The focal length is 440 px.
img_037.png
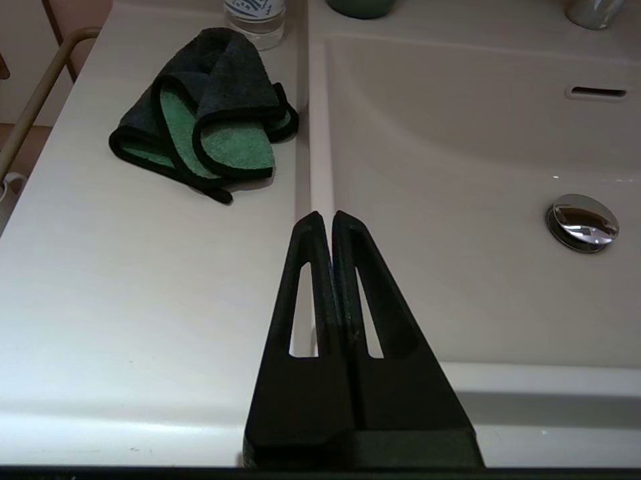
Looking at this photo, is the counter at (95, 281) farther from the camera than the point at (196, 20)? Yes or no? no
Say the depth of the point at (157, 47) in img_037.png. 451 millimeters
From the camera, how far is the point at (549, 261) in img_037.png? 431 millimeters
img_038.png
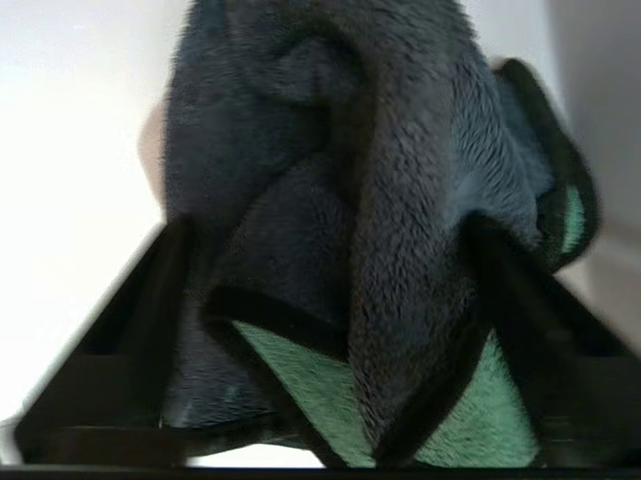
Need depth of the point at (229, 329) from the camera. 104 millimeters
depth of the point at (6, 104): 150 millimeters
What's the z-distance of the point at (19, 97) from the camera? 151 millimeters
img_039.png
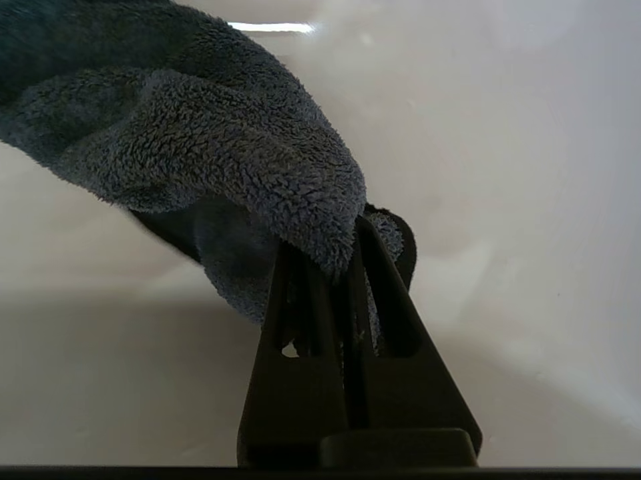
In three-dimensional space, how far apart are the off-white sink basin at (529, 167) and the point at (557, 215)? 28 millimeters
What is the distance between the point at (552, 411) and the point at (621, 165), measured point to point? 117 millimeters
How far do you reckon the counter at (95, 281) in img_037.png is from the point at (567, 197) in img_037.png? 462 millimeters
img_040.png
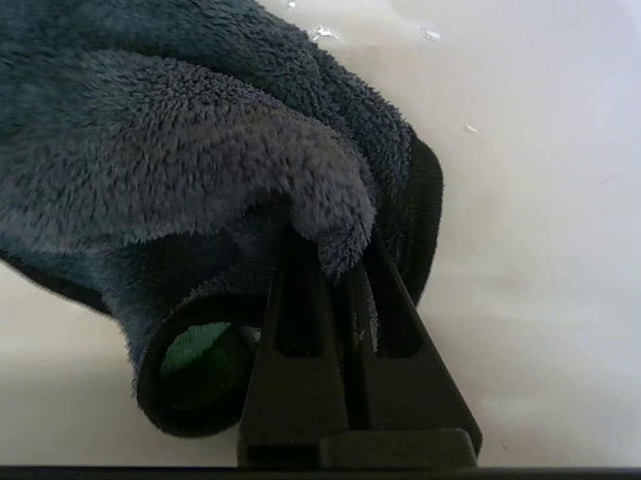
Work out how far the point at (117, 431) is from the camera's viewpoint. 149 millimeters
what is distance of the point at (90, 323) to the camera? 147 millimeters
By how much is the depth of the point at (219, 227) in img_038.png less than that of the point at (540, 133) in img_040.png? 28 millimeters
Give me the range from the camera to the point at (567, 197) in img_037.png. 475 millimeters
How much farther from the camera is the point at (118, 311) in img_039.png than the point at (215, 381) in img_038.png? 102 millimeters
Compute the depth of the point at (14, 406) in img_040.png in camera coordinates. 148 millimeters
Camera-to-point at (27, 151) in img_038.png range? 154 millimeters
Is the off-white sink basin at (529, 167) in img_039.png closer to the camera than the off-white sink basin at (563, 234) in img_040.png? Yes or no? no
